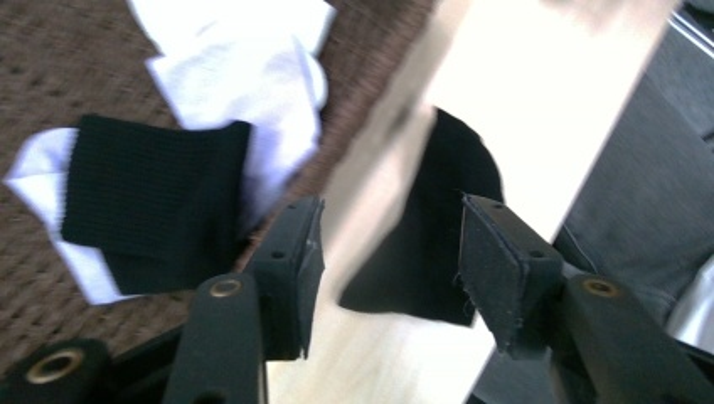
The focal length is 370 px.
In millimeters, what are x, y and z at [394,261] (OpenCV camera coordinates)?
(28, 42, 254)

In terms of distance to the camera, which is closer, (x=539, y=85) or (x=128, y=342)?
(x=128, y=342)

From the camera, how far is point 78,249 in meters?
0.205

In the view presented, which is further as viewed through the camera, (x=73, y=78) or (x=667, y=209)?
(x=667, y=209)

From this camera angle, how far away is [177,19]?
0.229 metres

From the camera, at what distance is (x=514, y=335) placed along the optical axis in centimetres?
7.4

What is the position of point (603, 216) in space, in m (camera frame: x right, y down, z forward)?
(0.283, 0.017, 0.412)

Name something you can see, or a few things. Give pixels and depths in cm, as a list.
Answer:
- black sock [152,197]: 19.7 cm

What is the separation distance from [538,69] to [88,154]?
31.1 cm

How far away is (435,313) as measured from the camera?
0.258 m

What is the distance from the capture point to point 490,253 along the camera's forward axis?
8.4 centimetres

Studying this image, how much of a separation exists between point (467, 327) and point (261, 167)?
7.19 inches

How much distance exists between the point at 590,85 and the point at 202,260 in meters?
0.313

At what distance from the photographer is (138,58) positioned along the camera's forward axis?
23.1 centimetres

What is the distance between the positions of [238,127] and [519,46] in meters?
0.226

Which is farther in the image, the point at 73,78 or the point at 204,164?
the point at 73,78

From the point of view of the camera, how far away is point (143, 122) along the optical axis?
0.753ft

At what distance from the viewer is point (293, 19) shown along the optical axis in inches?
9.28
